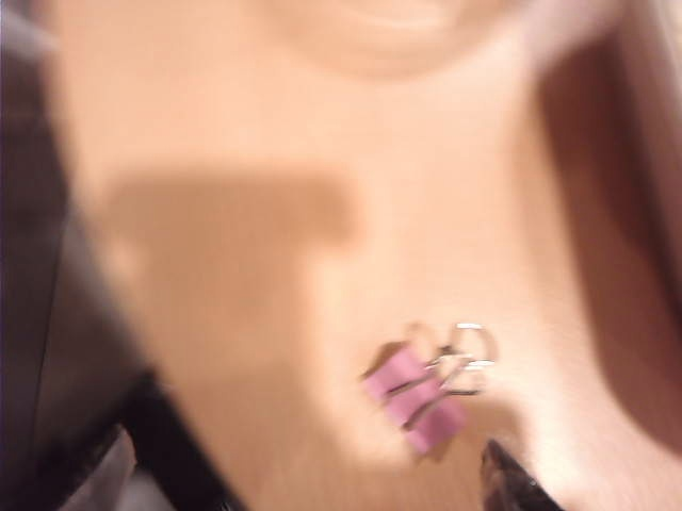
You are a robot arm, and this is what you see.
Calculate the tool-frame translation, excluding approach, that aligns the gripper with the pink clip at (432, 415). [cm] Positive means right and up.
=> [3.3, -3.2]
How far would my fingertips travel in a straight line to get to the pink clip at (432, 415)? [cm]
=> 5.7
